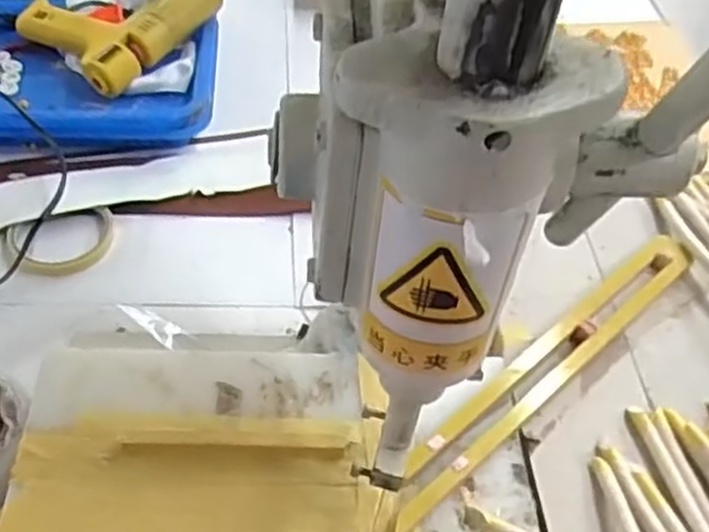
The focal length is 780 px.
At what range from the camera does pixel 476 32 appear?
22.7 cm

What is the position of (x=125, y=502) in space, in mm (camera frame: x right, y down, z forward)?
(-127, 132, 416)

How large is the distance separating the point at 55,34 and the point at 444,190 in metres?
0.626

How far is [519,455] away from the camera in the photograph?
0.464 metres

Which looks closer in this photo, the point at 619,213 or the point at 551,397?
the point at 551,397

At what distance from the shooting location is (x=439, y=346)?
1.013ft

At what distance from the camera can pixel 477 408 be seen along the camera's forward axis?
1.562 feet

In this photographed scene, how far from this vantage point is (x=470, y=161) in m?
0.241

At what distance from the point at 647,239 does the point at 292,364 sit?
0.276 meters

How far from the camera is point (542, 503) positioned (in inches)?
17.47

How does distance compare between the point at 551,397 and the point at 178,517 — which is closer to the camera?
the point at 178,517

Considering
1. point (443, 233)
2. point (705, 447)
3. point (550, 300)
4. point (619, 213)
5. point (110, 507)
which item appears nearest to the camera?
point (443, 233)

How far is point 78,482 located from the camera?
16.46 inches

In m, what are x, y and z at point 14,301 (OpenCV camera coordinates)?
(-0.262, 0.027, 0.572)

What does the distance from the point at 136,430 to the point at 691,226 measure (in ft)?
1.356

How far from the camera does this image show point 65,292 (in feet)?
1.911

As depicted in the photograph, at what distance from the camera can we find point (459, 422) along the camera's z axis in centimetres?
46.6

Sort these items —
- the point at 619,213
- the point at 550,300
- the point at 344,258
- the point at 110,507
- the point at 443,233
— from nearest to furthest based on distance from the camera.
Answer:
the point at 443,233 < the point at 344,258 < the point at 110,507 < the point at 550,300 < the point at 619,213

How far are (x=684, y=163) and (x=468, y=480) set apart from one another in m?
0.212

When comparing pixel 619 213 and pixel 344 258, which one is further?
pixel 619 213

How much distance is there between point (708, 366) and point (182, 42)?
53.9 centimetres

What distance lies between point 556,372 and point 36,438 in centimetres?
32.2

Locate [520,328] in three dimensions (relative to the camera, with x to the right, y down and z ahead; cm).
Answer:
(10.8, 4.2, 52.8)
